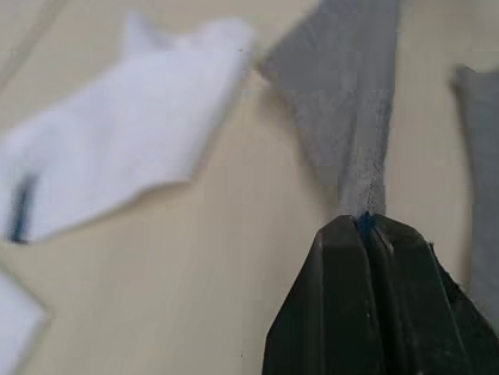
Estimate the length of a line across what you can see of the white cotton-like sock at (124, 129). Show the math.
True span ≈ 16.0 cm
Edge pixels: (10, 239), (239, 19)
Span in the image = √((239 - 10)² + (239 - 19)²) = 318 px
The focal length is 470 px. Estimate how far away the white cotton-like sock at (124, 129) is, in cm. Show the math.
Distance from the camera = focal length × true span / span in the image = 470 × 16.0 / 318 = 23.6 cm
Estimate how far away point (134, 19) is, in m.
0.26
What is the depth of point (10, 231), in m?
0.21
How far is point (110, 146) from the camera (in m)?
0.22
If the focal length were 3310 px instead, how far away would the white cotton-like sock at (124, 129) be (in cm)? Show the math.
Distance from the camera = focal length × true span / span in the image = 3310 × 16.0 / 318 = 166.5 cm
